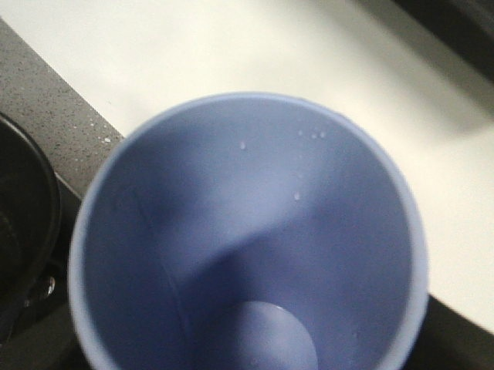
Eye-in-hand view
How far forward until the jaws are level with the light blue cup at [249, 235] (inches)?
0.7 in
